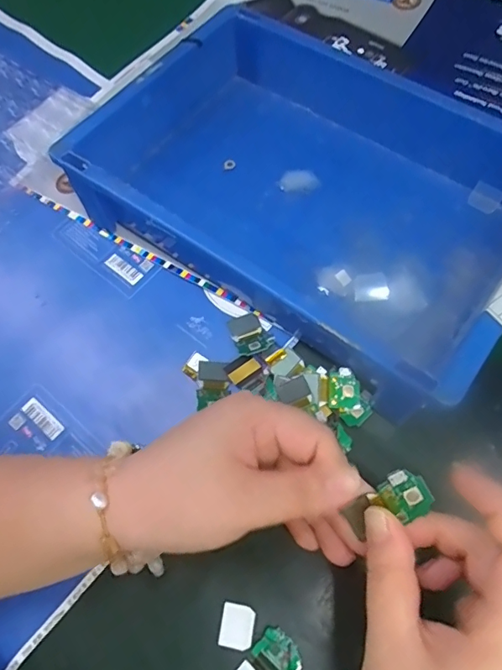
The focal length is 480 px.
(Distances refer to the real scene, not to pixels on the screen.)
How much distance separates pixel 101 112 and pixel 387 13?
0.34 meters

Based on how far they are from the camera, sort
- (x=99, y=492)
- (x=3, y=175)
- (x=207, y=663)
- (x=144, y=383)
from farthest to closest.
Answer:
(x=3, y=175)
(x=144, y=383)
(x=207, y=663)
(x=99, y=492)

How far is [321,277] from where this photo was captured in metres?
0.34

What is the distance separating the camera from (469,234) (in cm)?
35.7

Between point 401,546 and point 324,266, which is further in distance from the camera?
point 324,266

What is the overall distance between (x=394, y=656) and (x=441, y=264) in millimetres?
246

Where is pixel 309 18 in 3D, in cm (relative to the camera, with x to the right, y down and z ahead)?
(6.1, -33.0, 50.5)

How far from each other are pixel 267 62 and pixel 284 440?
331 millimetres

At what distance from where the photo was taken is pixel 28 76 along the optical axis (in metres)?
0.45

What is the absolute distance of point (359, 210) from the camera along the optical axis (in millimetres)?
367

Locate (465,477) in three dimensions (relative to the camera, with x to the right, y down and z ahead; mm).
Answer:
(87, 58, 197)

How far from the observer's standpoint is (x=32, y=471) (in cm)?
25.6

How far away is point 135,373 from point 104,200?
0.13 m

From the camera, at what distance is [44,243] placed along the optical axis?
380mm

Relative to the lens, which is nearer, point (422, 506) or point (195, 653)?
point (422, 506)

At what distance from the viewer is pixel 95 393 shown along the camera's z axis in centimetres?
33.6

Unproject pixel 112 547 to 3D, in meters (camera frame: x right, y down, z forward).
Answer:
(-0.066, 0.101, 0.229)

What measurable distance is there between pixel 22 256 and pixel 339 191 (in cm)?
25.4

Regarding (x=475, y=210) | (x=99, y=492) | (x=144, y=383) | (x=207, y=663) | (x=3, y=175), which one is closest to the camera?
(x=99, y=492)

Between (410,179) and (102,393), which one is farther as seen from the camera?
(410,179)

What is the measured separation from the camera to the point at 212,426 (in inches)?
9.24

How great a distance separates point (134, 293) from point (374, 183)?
203 mm

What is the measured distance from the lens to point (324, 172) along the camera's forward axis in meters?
0.39
